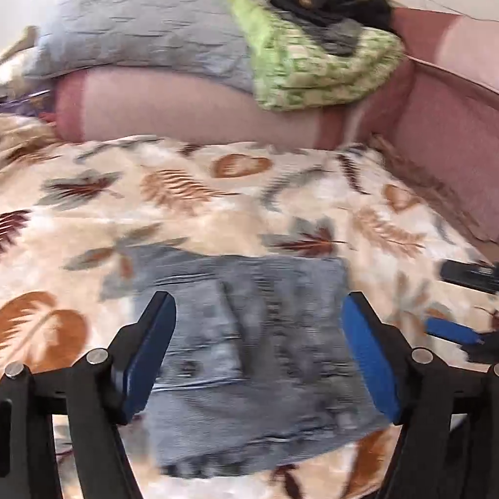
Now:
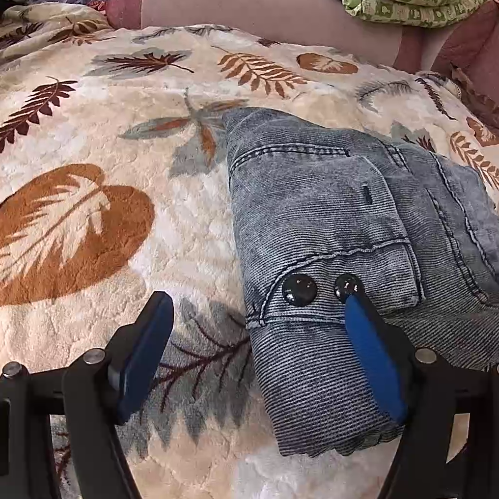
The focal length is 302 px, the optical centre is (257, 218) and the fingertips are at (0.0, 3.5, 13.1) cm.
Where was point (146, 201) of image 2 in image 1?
[84, 321]
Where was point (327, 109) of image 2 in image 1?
[224, 224]
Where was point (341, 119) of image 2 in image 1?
[237, 230]
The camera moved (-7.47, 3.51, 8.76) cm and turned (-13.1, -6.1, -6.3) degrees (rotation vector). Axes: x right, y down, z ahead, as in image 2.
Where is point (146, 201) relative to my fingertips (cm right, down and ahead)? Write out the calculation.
Same point in image 1: (84, 321)
Lens distortion: too large to triangulate
Depth by eye ≈ 19.5 cm
Right of the camera ≈ -7.5 cm
Down from the camera ≈ -1.1 cm
From the fingertips = (right, down, depth) - fingertips = (-7.5, -1.1, 19.5) - (0.0, 3.5, 13.1) = (-7.5, -4.6, 6.4) cm
Would the fingertips close on that exact spot? no
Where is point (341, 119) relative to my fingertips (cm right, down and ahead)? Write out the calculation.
Same point in image 1: (237, 230)
Lens distortion: too large to triangulate
Depth by eye ≈ 31.6 cm
Right of the camera ≈ 9.5 cm
Down from the camera ≈ -11.1 cm
From the fingertips = (right, down, depth) - fingertips = (9.5, -11.1, 31.6) - (0.0, 3.5, 13.1) = (9.5, -14.6, 18.5) cm
Would the fingertips close on that exact spot? no
